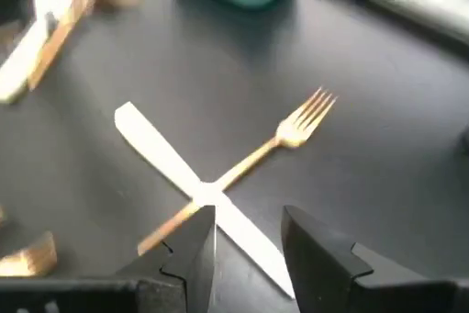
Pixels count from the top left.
If you widened the canvas to add room next to the white-handled knife at (165, 165) on the side away from the slim gold fork at (284, 139), which edge would you extend, right or left? Format: JSON
=> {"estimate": "left"}
With pixel x growing to the right, is the x of the white-handled knife at (165, 165) minus the x of the slim gold fork at (284, 139) negative or positive? Format: JSON
=> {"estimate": "negative"}
